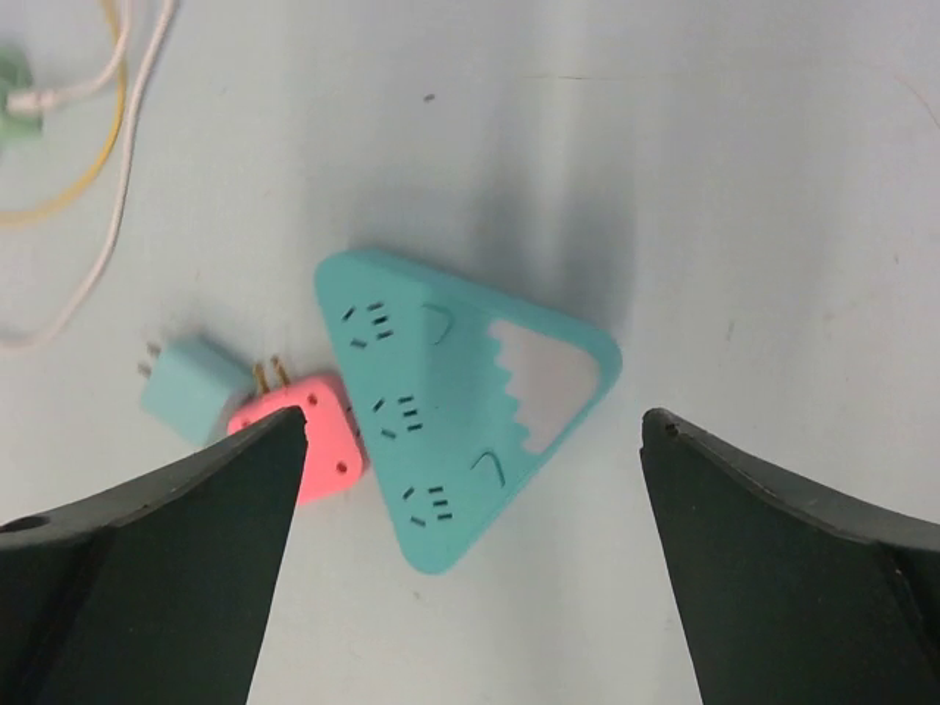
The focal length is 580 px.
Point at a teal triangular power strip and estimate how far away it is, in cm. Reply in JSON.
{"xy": [456, 411], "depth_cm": 23.8}
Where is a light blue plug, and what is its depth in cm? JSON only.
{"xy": [191, 389], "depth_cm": 27.8}
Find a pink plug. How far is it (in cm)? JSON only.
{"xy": [326, 436], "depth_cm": 27.7}
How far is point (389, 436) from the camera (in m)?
0.252
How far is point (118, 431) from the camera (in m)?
0.323
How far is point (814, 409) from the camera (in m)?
0.243
